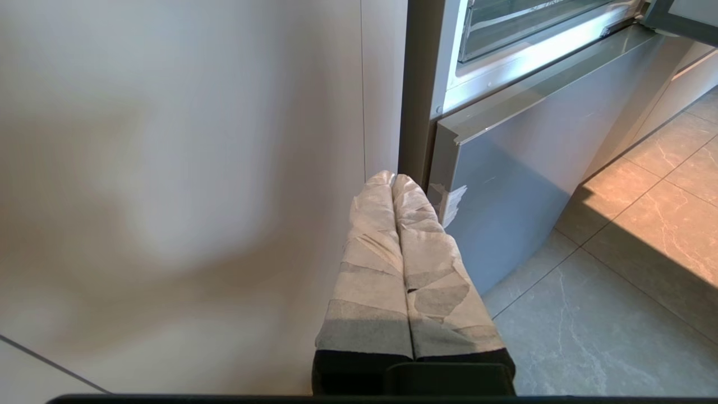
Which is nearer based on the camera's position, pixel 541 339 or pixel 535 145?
pixel 535 145

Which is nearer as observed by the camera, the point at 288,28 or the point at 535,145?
the point at 288,28

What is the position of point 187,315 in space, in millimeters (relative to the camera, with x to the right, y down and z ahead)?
(-241, 156, 518)

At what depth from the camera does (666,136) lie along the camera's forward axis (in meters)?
1.724

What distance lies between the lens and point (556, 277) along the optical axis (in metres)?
1.254

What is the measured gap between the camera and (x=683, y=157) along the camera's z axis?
5.338ft

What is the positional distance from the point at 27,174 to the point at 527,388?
117.4 cm

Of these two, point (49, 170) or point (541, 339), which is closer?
point (49, 170)

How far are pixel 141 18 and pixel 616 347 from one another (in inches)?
54.24

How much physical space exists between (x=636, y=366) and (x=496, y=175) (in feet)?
2.864

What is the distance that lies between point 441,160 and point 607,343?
0.965 m

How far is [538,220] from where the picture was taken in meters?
1.039

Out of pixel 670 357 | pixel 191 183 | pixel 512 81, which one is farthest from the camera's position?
pixel 670 357

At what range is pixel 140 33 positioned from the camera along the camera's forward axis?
0.285m

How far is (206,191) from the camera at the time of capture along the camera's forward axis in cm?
41.0

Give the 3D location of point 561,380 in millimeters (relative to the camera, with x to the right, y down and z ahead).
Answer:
(585, 503, 1041)

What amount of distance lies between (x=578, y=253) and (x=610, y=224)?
0.714 ft

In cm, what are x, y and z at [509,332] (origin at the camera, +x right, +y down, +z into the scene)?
(47.1, 39.8, 113.4)

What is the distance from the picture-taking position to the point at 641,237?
1.358m

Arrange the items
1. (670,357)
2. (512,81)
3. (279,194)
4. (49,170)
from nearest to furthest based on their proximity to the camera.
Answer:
(49,170) → (279,194) → (512,81) → (670,357)

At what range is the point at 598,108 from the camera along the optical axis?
0.769m

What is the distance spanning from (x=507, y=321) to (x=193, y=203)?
3.486ft

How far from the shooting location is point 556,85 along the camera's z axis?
614mm
